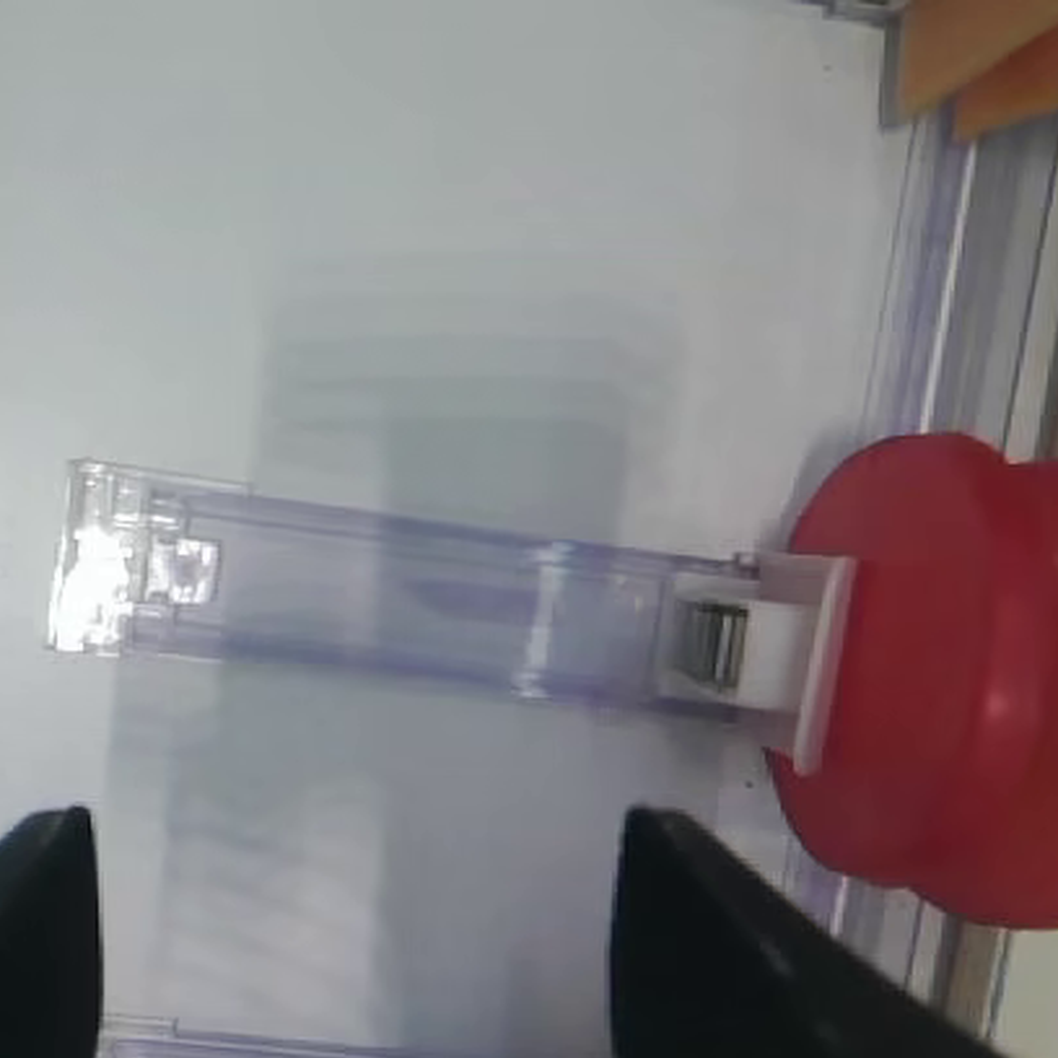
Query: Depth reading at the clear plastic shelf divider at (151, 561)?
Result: 26.0cm
